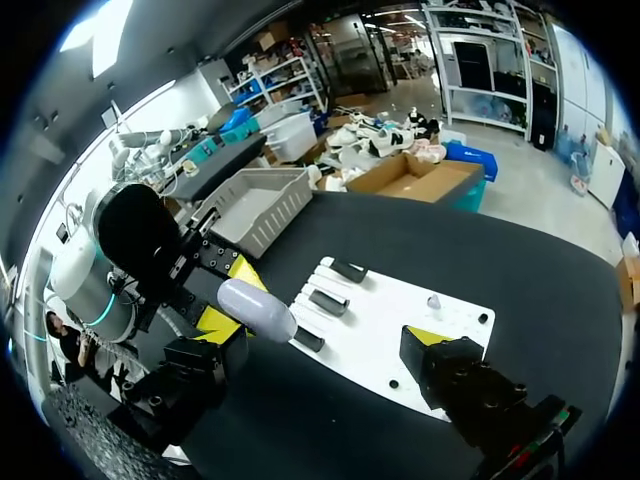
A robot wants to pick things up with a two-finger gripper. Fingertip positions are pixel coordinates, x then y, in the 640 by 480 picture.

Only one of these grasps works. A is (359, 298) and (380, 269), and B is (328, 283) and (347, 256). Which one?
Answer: B

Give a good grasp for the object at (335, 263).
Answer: [[344, 285], [356, 265]]

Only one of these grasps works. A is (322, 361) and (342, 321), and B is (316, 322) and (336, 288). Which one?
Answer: B

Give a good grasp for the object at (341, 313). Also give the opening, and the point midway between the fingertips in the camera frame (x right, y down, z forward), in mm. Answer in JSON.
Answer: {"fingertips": [[324, 320], [338, 295]], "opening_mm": 43, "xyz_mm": [11, 84, 304]}

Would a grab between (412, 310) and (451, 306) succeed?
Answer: Yes

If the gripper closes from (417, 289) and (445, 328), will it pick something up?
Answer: Yes

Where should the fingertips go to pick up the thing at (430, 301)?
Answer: [[418, 304], [446, 311]]

